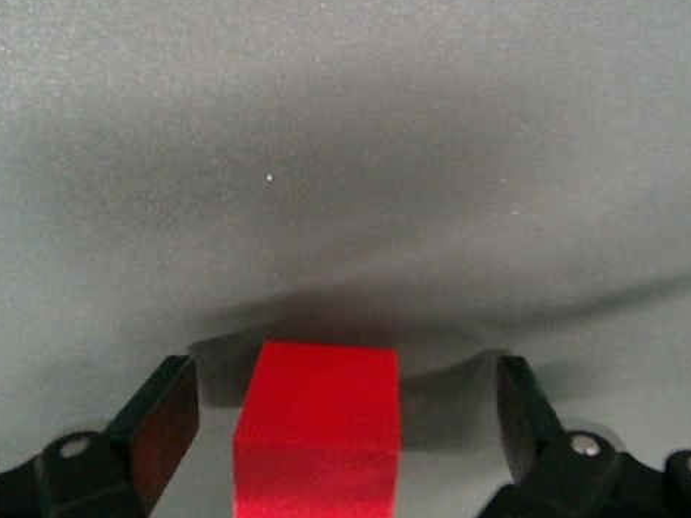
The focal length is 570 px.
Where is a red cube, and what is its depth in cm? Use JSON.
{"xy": [320, 436], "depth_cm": 11.7}
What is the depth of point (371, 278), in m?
0.140
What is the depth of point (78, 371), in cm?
14.7
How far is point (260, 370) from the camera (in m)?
0.134
